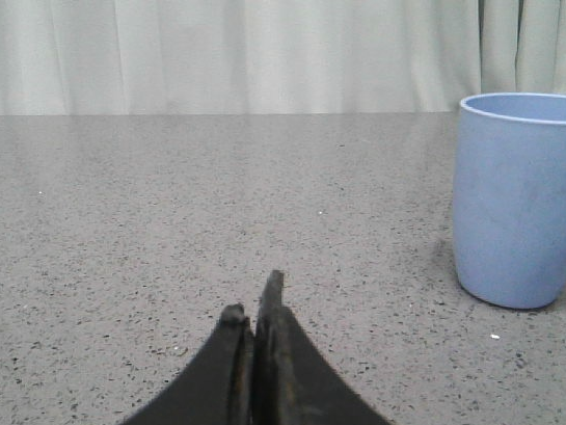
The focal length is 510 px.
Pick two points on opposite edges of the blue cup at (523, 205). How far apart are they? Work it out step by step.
Real span ≈ 12.0 cm
Endpoints: (523, 94), (523, 308)
Apparent span = 308 − 94 = 214 px
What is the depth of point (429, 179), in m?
0.483
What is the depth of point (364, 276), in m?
0.316
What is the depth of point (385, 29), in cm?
72.0
